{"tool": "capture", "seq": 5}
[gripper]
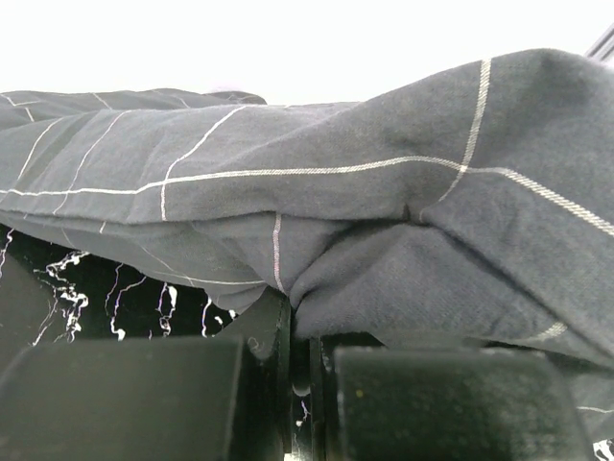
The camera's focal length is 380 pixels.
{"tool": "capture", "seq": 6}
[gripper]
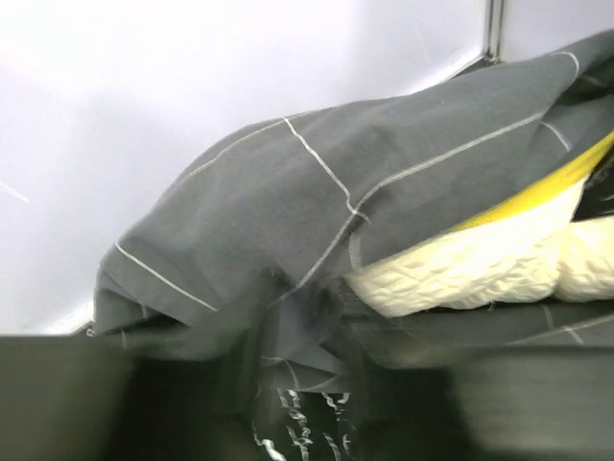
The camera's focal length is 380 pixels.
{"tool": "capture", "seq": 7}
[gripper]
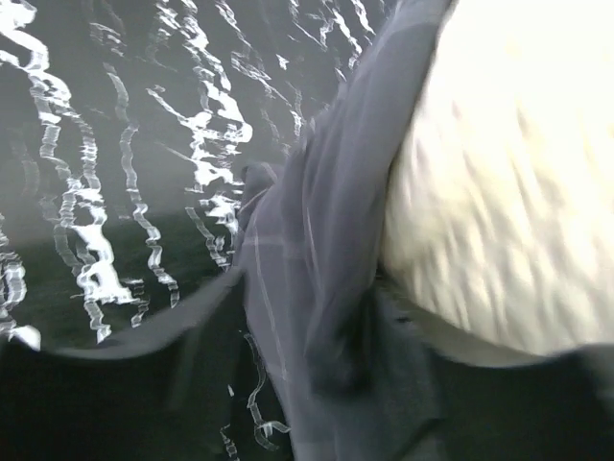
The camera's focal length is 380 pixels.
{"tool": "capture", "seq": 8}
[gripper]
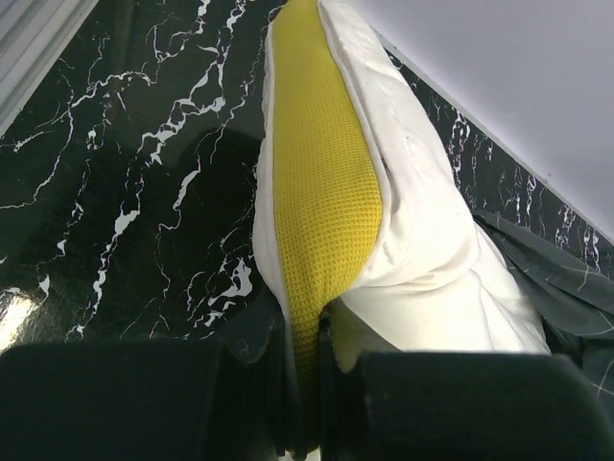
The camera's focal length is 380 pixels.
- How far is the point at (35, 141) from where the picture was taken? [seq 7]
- Around 28 cm.
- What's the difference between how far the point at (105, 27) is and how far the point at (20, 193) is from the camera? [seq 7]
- Around 6 cm.
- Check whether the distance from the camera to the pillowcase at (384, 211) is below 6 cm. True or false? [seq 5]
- False.
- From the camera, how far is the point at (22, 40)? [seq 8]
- Around 32 cm.
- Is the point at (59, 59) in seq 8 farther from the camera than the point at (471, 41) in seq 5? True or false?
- False.
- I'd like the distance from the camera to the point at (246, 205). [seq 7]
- Around 32 cm.
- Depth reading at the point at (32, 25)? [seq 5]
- Around 50 cm.
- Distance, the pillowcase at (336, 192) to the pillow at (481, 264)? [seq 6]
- Around 8 cm.
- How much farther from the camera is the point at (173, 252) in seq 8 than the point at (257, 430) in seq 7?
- 9 cm.
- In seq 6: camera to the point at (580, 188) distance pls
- Around 18 cm.
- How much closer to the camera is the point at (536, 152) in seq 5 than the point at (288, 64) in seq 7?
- 30 cm.
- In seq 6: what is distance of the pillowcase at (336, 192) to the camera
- Around 14 cm.
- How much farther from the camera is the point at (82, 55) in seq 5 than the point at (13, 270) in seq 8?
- 26 cm.
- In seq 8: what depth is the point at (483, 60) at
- Around 57 cm.
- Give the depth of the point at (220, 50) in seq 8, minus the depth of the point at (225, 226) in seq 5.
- 30 cm.
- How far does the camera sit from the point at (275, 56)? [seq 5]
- Around 61 cm.
